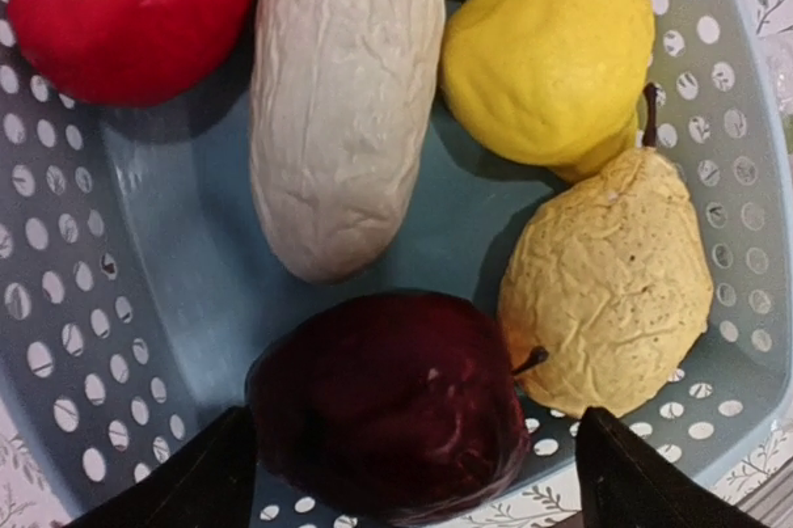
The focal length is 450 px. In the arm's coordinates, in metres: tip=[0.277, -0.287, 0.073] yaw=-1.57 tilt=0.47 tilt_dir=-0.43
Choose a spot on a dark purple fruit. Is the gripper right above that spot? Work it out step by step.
Dark purple fruit: pixel (387, 404)
Where the gripper would land: (416, 433)
Gap right in the picture ≈ -0.007 m
Gap up in the picture ≈ 0.008 m
Picture right, in the arm's axes = (cos(yaw), sin(yaw)) = (cos(-1.57), sin(-1.57)) = (0.001, -1.000)
Picture up, in the arm's axes = (-sin(yaw), cos(yaw)) = (1.000, 0.001)
Move = gap right × picture right + gap up × picture up = -0.007 × (0.001, -1.000) + 0.008 × (1.000, 0.001) = (0.008, 0.007) m
Target = tip + move = (0.277, -0.287) + (0.008, 0.007) = (0.285, -0.280) m
Length of the move = √(0.008² + 0.007²) = 0.011 m
Lined up (within 0.02 m)? 0.011 < 0.02, so yes
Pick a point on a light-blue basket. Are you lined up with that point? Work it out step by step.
Light-blue basket: pixel (51, 292)
Where the gripper would land: (416, 433)
Gap right in the picture ≈ -0.094 m
Gap up in the picture ≈ 0.030 m
Picture right, in the arm's axes = (cos(yaw), sin(yaw)) = (cos(-1.57), sin(-1.57)) = (0.001, -1.000)
Picture up, in the arm's axes = (-sin(yaw), cos(yaw)) = (1.000, 0.001)
Move = gap right × picture right + gap up × picture up = -0.094 × (0.001, -1.000) + 0.030 × (1.000, 0.001) = (0.030, 0.094) m
Target = tip + move = (0.277, -0.287) + (0.030, 0.094) = (0.307, -0.193) m
Length of the move = √(0.030² + 0.094²) = 0.099 m
Lined up (within 0.02 m)? 0.099 ≥ 0.02, so no
